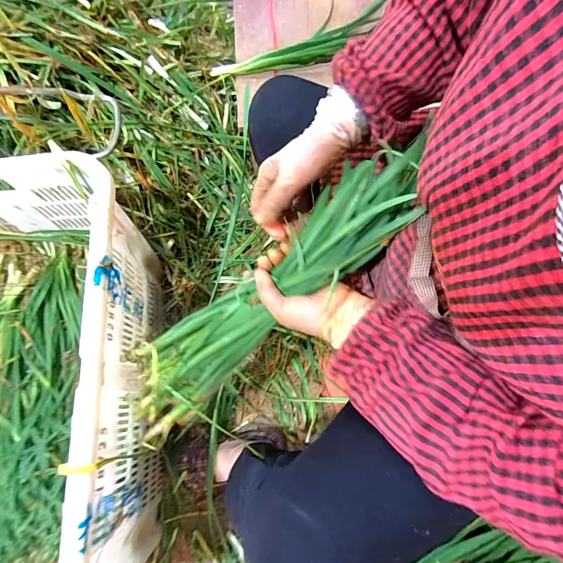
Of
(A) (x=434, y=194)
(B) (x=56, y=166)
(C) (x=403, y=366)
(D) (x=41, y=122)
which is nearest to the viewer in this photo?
(A) (x=434, y=194)

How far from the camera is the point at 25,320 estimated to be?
64.4cm

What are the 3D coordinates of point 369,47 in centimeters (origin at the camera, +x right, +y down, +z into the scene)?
(8.6, -22.9, 33.2)

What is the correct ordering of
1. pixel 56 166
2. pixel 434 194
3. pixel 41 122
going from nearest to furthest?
pixel 434 194, pixel 56 166, pixel 41 122

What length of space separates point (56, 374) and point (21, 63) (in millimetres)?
572

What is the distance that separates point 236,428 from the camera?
0.73 m

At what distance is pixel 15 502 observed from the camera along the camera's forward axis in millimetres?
551

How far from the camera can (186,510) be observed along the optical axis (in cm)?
68.2

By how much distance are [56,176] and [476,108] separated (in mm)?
608

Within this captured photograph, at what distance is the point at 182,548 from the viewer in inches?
26.03

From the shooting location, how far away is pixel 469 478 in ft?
0.85

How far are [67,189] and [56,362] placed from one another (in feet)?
1.03

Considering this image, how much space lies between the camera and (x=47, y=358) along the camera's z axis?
623 millimetres

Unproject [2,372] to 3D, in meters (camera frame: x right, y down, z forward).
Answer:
(-0.500, 0.162, 0.609)

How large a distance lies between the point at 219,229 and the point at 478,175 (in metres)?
0.67

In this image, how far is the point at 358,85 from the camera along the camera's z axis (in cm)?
32.7

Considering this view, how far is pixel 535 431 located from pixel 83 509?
439 mm

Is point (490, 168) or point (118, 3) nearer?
point (490, 168)

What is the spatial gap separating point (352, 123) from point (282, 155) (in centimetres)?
7.9

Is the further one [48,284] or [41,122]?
[48,284]

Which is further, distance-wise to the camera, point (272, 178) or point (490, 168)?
point (272, 178)

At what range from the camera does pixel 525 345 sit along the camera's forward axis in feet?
0.65

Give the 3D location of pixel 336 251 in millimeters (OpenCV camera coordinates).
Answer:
(57, -32, 356)
